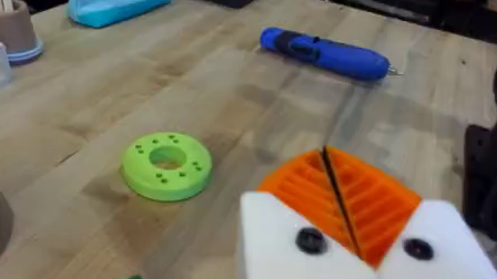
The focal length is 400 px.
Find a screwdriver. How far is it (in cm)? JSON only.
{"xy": [324, 52], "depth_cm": 61.6}
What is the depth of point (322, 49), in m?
0.617
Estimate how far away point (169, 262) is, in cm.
33.0
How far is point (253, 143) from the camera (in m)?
0.469
